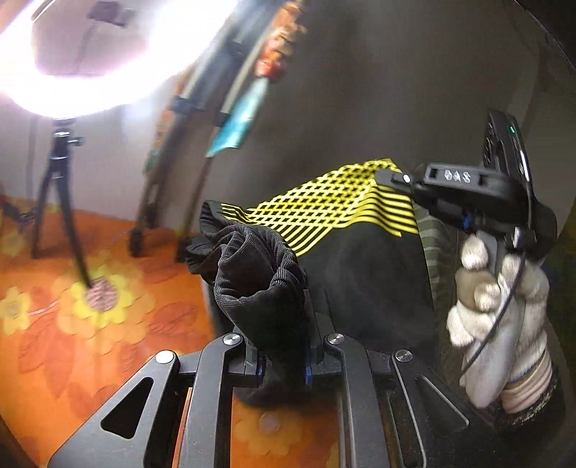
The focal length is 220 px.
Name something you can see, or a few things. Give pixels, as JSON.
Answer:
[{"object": "pants", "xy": [324, 223]}, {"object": "orange flowered cloth", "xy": [72, 306]}]

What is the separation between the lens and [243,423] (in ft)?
0.66

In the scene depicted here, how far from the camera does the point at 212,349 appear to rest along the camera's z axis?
0.07 m

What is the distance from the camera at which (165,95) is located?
248 mm

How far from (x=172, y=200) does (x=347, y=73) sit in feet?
1.36

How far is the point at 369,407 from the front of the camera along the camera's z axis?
45mm

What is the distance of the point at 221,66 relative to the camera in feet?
0.67

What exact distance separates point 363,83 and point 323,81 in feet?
0.31

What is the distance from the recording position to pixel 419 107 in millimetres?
421

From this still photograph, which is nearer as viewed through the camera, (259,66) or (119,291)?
(259,66)

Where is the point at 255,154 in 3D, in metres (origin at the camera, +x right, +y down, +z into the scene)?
(-0.051, -0.152, 0.386)

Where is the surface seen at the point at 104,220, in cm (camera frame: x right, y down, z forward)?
(-33.9, -3.4, 31.8)

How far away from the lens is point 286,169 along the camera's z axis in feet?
1.41

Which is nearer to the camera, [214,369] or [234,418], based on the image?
[214,369]

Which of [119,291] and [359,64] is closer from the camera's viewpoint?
[119,291]

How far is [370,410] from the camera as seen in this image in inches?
1.70

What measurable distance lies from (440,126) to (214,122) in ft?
2.09

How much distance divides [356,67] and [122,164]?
1.531ft
